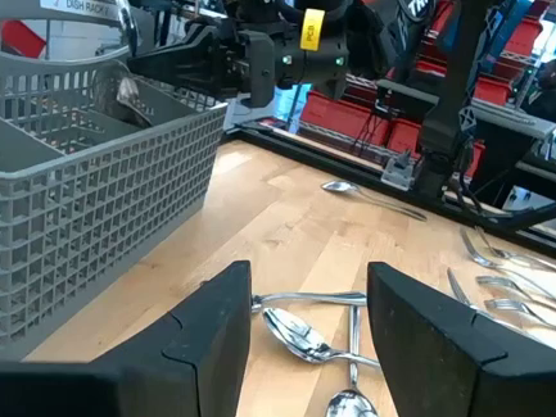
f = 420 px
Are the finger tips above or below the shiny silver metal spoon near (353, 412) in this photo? Above
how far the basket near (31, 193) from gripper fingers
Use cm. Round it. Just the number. 18
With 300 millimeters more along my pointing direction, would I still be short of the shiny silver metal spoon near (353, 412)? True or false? False
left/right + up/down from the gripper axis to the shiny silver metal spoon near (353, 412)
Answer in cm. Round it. 4 right, 17 down
